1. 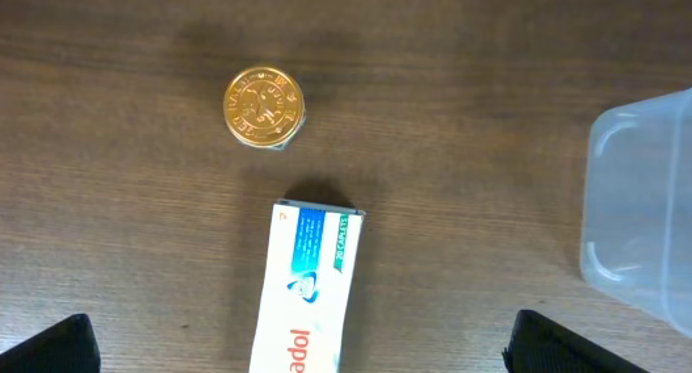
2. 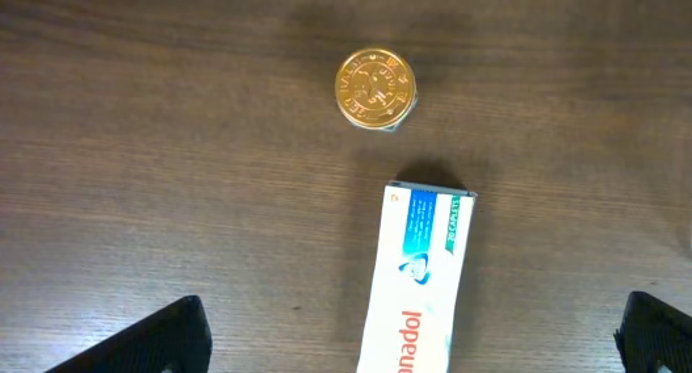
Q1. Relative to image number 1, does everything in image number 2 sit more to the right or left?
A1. right

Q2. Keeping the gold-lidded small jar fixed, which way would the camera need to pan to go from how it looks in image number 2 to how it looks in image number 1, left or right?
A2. right

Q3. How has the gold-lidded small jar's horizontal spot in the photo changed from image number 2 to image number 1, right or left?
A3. left

